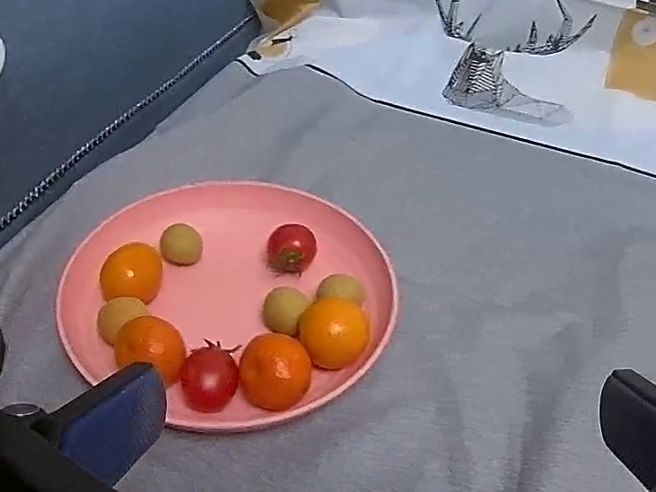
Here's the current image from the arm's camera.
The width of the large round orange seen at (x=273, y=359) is four centimetres.
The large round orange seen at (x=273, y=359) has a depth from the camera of thirty-two centimetres.
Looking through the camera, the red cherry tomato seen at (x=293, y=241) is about forty centimetres away.
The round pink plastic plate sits thirty-eight centimetres from the camera.
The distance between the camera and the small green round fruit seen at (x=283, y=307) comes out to thirty-six centimetres.
